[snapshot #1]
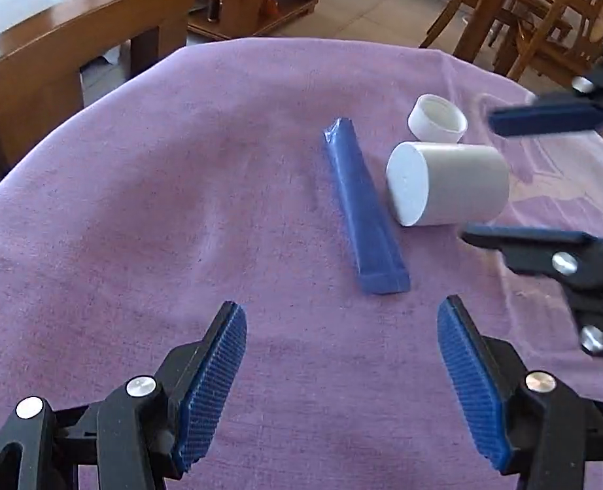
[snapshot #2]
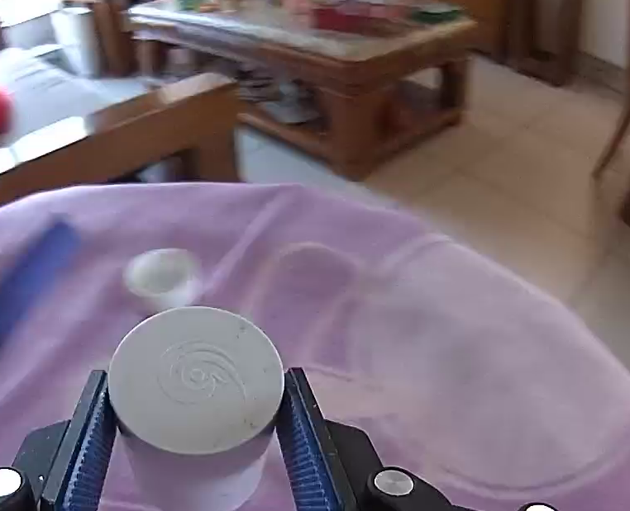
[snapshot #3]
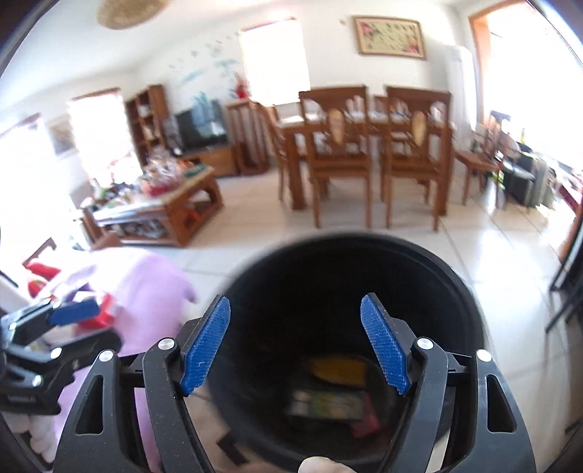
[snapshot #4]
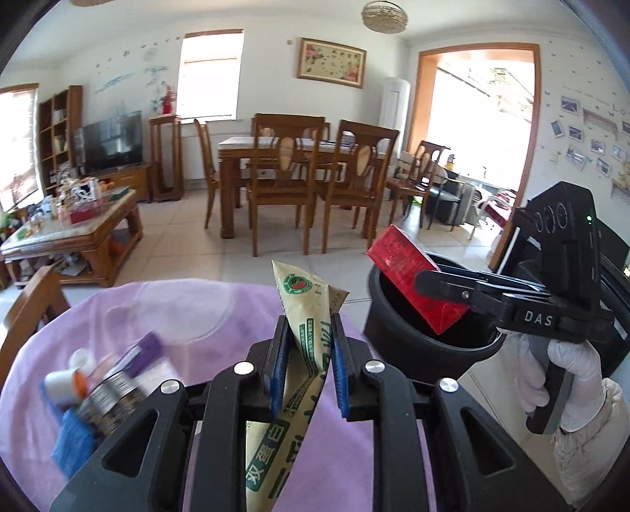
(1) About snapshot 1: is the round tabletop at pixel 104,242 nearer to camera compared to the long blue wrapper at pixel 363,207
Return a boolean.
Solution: true
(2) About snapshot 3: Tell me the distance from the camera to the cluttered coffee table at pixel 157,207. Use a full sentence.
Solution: Relative to the camera, the cluttered coffee table at pixel 157,207 sits at a depth of 151.6cm.
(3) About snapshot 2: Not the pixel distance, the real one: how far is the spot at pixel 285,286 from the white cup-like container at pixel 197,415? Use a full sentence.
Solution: Taking depth into account, the spot at pixel 285,286 and the white cup-like container at pixel 197,415 are 16.5cm apart.
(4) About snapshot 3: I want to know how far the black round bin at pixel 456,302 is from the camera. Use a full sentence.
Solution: The scene depth at the black round bin at pixel 456,302 is 18.1cm.
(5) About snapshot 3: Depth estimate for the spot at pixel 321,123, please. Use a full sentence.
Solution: The camera is separated from the spot at pixel 321,123 by 125.0cm.
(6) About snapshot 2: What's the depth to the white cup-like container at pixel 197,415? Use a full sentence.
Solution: From the lens, the white cup-like container at pixel 197,415 is about 9.6cm away.
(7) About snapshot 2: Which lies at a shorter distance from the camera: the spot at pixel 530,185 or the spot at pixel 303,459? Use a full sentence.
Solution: Of the spot at pixel 530,185 and the spot at pixel 303,459, the lower depth value goes to the spot at pixel 303,459.
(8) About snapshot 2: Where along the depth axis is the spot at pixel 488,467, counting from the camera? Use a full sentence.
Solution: The estimated depth of the spot at pixel 488,467 from the camera is 18.5cm.
